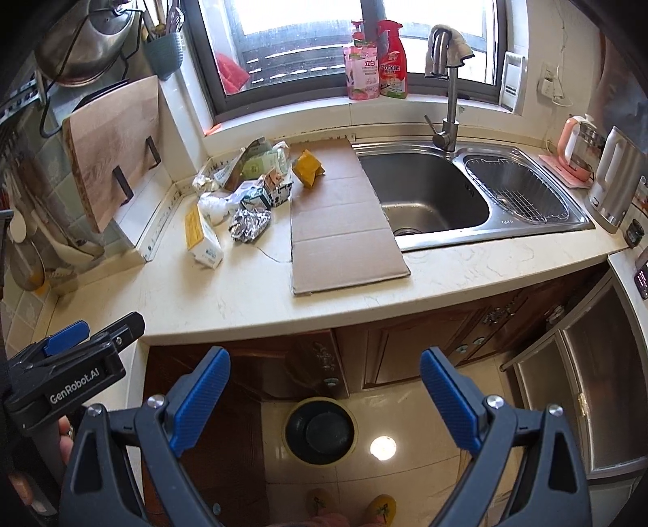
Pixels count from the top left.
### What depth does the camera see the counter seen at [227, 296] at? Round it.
Roughly 37cm.

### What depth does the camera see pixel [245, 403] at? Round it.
Roughly 79cm.

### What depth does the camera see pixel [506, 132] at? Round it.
Roughly 62cm.

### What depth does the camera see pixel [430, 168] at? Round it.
Roughly 62cm.

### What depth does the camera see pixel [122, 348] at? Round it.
Roughly 12cm.

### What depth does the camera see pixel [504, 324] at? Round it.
Roughly 55cm.

